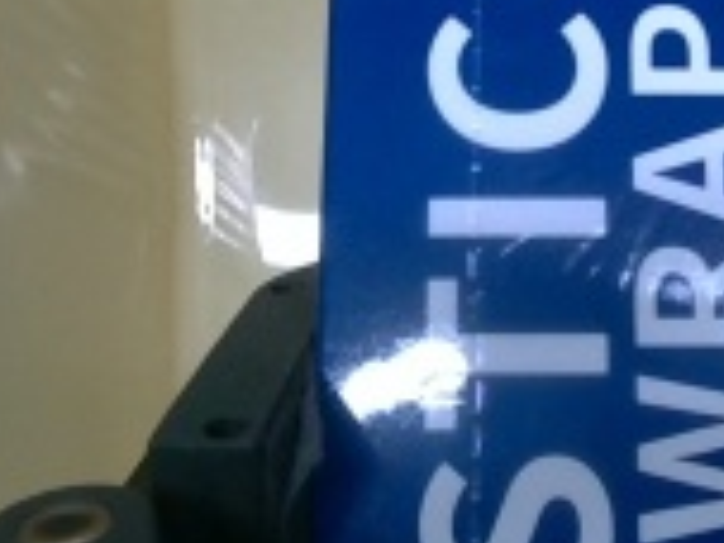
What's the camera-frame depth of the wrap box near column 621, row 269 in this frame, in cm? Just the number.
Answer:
8.4
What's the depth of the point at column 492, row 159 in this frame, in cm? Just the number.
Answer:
8.7
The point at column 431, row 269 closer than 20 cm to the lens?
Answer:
Yep
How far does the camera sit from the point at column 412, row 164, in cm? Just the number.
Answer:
8.8
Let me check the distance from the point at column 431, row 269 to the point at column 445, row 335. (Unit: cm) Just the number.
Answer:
0.6
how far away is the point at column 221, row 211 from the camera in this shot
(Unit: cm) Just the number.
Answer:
35.7
